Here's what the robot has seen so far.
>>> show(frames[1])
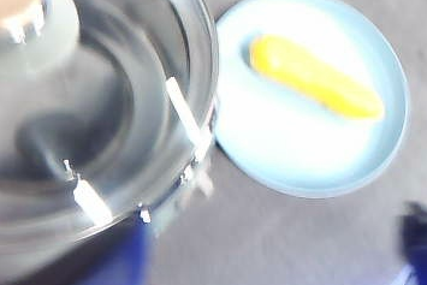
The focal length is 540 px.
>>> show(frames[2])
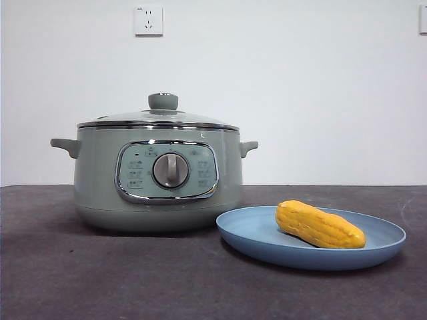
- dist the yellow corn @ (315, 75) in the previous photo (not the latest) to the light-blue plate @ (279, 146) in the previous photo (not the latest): 7 cm
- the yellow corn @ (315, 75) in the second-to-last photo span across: 4 cm
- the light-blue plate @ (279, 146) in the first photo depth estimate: 49 cm
